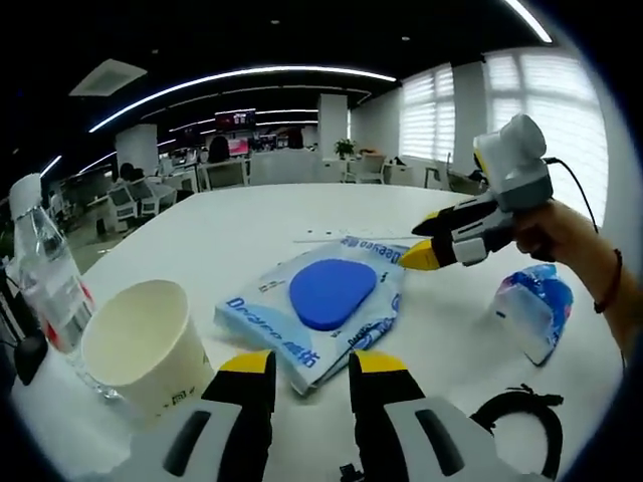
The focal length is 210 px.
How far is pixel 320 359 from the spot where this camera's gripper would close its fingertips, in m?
0.027

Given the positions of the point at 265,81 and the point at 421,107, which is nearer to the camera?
the point at 421,107

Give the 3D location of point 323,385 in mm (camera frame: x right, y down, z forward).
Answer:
(3, 93, 132)

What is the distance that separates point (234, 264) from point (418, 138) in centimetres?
430.5

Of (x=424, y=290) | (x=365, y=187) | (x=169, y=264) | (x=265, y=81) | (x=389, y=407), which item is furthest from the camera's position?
(x=265, y=81)

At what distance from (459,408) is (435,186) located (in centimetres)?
324.6

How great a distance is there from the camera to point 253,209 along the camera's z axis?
0.527 metres

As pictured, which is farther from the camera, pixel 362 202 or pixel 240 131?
pixel 240 131

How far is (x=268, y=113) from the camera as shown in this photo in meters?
4.963

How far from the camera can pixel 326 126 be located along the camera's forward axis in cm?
527.9

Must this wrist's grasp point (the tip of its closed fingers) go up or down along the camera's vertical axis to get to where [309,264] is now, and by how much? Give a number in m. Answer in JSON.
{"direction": "up", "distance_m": 0.039}

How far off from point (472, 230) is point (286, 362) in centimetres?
18.4

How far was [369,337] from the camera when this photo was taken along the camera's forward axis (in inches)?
6.34

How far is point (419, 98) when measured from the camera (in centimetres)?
298.4

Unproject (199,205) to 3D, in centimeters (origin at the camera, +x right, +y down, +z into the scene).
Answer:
(-39.0, -16.2, 60.8)

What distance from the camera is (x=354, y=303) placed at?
0.641 ft

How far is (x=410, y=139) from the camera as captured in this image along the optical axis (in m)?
3.584

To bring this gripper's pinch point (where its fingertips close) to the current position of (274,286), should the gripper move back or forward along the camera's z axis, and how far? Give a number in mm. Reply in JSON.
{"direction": "forward", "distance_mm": 82}

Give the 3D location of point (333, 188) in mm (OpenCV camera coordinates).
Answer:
(56, -262, 809)

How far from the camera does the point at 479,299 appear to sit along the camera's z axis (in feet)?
0.679

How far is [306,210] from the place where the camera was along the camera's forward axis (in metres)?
0.509

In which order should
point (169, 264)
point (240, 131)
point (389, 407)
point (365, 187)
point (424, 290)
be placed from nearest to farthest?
point (389, 407) < point (424, 290) < point (169, 264) < point (365, 187) < point (240, 131)

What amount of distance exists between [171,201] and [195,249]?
9.257 ft

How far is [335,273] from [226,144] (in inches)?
88.36

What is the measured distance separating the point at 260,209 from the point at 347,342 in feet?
1.479

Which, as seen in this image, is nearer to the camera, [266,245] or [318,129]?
[266,245]

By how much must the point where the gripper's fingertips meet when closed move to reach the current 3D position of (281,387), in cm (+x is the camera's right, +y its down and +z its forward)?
(-2.4, 4.4, 0.5)
